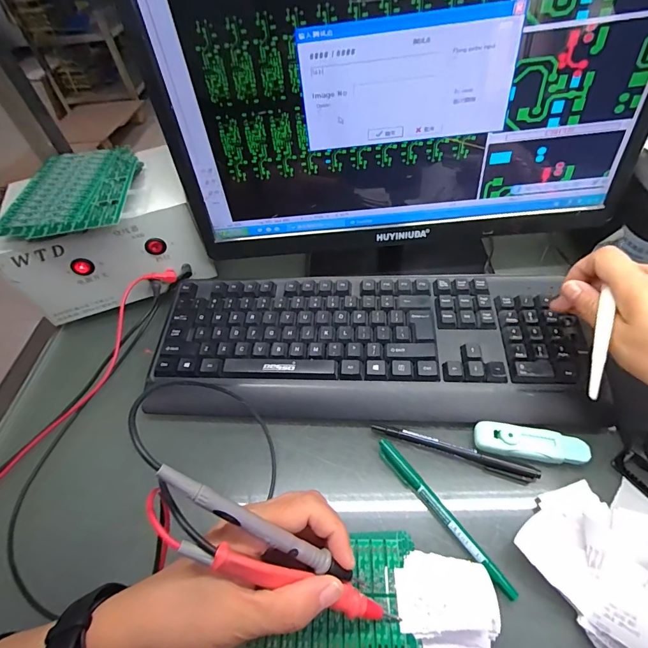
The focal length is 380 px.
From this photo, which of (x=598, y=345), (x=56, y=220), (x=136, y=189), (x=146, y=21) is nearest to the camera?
(x=598, y=345)

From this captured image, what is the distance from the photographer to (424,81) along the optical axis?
1.056ft

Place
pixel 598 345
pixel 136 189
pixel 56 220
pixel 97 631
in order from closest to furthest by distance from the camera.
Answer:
pixel 97 631 → pixel 598 345 → pixel 56 220 → pixel 136 189

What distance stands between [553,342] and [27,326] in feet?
1.97

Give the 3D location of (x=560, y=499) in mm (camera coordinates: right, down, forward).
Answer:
(186, 137, 297)

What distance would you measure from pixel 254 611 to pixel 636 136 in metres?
0.48

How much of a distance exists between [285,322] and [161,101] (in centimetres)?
23.1

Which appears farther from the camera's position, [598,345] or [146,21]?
[146,21]

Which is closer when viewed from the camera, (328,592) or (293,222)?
(328,592)

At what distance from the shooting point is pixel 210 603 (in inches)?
7.92

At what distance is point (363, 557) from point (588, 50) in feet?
1.40

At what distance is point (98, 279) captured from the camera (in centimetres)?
44.8

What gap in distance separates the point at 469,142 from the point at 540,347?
204mm

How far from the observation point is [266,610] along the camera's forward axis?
0.659 feet

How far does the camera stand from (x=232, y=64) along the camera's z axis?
12.40 inches

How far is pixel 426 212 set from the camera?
0.40m

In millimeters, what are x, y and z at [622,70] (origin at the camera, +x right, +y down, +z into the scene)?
(248, -210, 314)

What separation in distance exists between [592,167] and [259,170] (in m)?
0.33

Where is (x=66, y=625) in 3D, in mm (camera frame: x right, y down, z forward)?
(-140, 164, 205)

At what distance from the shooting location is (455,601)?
0.790ft

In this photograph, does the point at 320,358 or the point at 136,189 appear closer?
the point at 320,358

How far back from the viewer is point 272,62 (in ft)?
1.03

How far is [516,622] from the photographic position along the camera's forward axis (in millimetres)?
259
